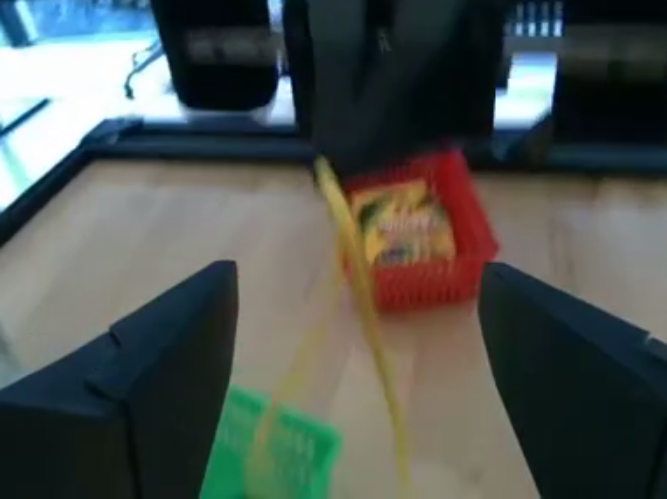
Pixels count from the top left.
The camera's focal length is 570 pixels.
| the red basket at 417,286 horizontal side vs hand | Right |
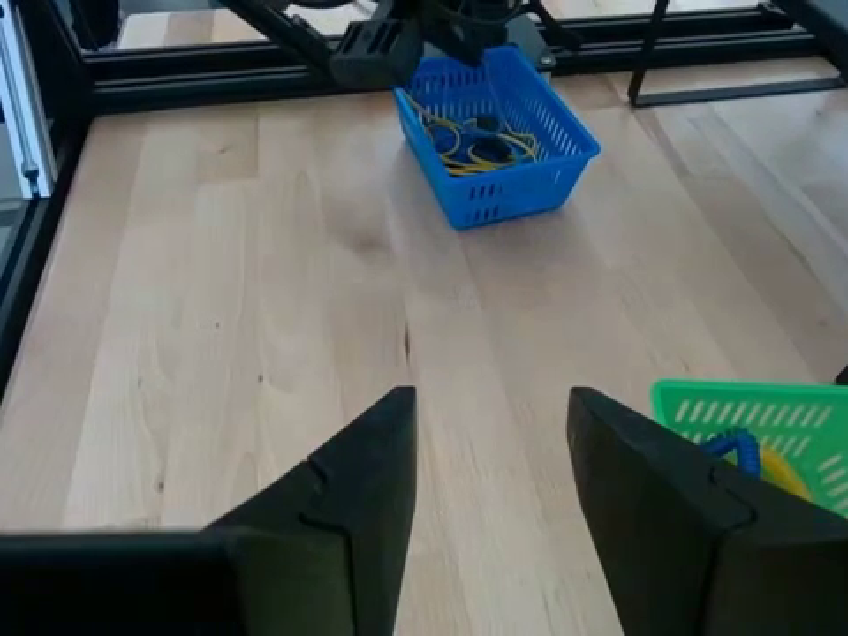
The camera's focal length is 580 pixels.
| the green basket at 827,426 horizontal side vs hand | Right |
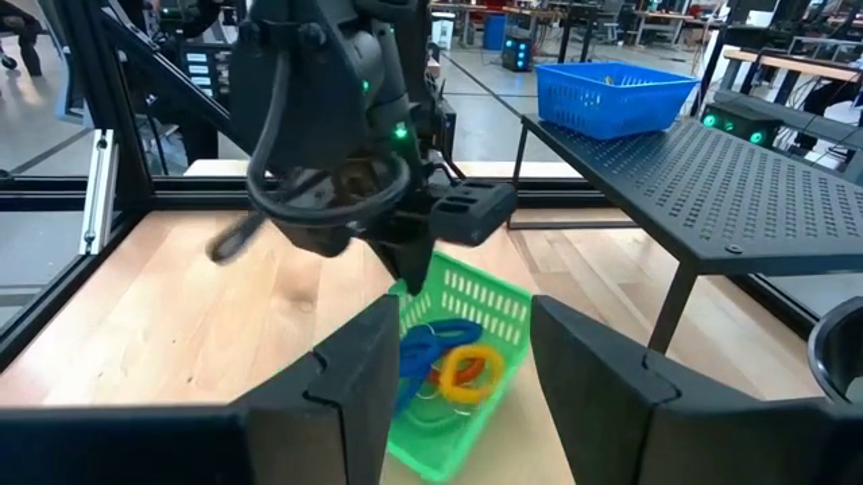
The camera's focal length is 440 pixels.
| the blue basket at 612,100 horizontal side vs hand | Right |
